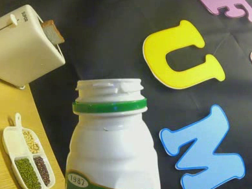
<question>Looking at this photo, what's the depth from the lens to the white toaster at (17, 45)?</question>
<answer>It's roughly 54.3 centimetres from the lens.</answer>
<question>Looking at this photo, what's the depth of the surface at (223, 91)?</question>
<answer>It's roughly 87.2 centimetres from the lens.</answer>
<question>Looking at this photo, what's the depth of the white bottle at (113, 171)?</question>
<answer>It's roughly 9.3 centimetres from the lens.</answer>
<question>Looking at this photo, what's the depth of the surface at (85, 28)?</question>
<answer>It's roughly 101.5 centimetres from the lens.</answer>
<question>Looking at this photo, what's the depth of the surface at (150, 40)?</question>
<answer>It's roughly 97.5 centimetres from the lens.</answer>
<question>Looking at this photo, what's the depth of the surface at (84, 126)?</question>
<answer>It's roughly 10.3 centimetres from the lens.</answer>
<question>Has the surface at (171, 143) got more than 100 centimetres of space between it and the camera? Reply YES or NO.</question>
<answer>NO</answer>
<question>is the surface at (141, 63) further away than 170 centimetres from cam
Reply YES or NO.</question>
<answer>NO</answer>
